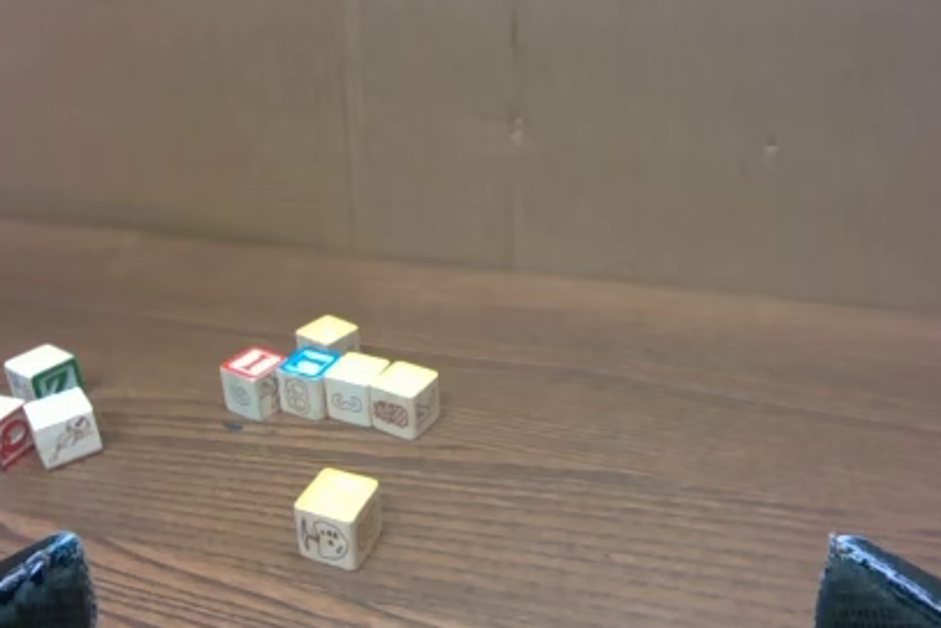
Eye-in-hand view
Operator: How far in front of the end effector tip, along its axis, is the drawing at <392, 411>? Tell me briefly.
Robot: Estimated 0.293 m.
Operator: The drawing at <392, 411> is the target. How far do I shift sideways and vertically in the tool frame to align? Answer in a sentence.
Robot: To center the drawing at <392, 411> on the tool axis, the gripper moves 0.035 m left and 0.165 m down.
